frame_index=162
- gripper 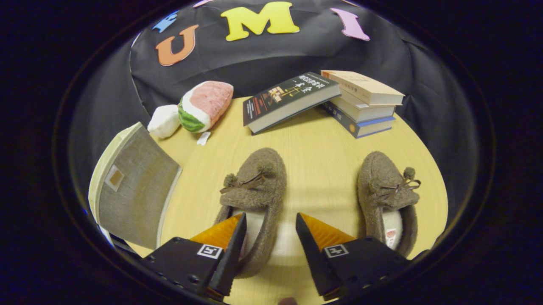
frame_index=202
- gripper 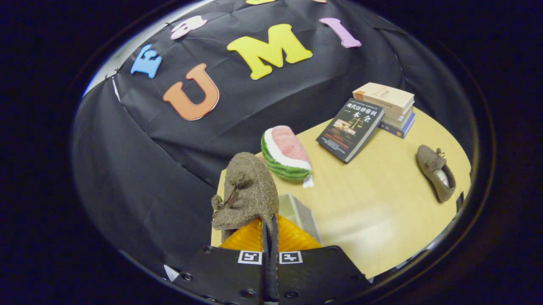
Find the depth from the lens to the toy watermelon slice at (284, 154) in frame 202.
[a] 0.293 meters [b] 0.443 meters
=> b
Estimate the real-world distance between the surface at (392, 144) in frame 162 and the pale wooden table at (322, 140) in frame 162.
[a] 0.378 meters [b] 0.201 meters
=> b
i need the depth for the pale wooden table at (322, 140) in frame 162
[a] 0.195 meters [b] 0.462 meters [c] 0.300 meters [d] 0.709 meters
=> c
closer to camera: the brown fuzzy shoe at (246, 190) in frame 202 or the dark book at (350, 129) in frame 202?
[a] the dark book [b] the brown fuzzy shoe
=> b
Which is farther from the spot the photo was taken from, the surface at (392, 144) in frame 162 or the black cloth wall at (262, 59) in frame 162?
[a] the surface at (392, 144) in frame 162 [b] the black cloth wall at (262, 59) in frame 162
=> b
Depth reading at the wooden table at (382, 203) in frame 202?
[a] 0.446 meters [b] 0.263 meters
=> b
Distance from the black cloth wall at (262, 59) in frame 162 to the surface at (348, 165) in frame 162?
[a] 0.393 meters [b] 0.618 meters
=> b
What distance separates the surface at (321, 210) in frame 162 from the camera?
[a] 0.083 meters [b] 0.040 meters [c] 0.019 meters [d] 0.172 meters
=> d
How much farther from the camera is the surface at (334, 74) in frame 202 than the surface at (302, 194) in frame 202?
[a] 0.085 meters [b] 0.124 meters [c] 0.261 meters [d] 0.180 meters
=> b
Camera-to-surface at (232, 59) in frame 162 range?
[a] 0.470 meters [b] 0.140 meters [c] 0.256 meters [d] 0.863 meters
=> a
